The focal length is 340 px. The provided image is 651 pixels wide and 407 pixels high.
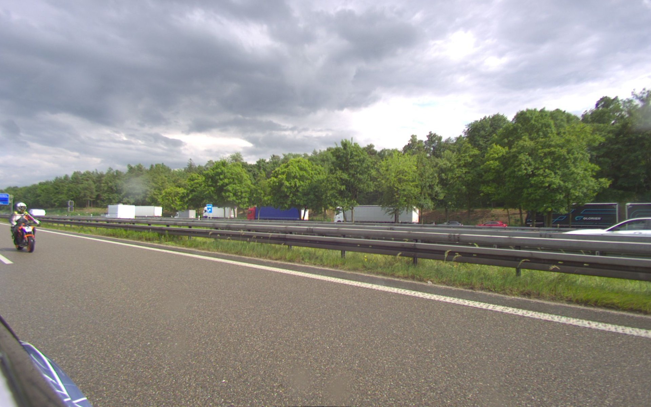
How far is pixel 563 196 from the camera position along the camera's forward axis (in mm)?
28195

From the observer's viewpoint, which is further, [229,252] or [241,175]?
[241,175]

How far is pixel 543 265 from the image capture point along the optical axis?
5.58m

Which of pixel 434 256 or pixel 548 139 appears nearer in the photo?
pixel 434 256

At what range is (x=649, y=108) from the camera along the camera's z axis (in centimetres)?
4764

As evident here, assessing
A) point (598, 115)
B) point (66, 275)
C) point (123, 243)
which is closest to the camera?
point (66, 275)

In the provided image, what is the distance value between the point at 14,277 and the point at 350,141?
42.6 meters

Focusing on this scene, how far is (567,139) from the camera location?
29.3m

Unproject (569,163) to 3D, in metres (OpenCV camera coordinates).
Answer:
(20.93, -3.17, 28.39)

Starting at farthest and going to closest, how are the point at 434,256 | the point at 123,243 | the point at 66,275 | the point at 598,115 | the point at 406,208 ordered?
the point at 598,115 > the point at 406,208 > the point at 123,243 > the point at 66,275 > the point at 434,256

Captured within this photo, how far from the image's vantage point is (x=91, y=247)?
1380 cm

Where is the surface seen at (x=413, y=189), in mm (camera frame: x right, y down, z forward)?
(11235, -1485, 40820)

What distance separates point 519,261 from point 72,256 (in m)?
12.5

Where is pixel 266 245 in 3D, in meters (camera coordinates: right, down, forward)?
(-1.70, 1.30, 10.59)

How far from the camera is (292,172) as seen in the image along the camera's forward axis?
48928 mm

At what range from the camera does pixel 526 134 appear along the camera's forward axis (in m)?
32.5

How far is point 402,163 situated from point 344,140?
994 centimetres

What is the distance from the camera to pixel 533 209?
97.3 ft

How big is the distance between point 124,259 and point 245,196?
5192 centimetres

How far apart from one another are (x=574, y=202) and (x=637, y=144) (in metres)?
28.0

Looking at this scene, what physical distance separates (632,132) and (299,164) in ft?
154

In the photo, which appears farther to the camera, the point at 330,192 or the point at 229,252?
the point at 330,192

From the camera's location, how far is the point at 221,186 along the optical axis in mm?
61147
